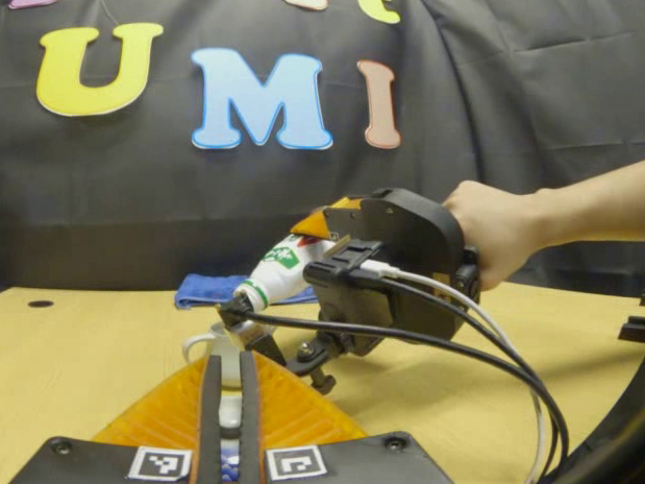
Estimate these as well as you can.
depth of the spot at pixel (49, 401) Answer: 222 millimetres from the camera.
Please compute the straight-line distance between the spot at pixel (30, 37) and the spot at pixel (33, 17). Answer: Around 103 millimetres.
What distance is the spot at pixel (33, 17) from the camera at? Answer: Around 473 millimetres.
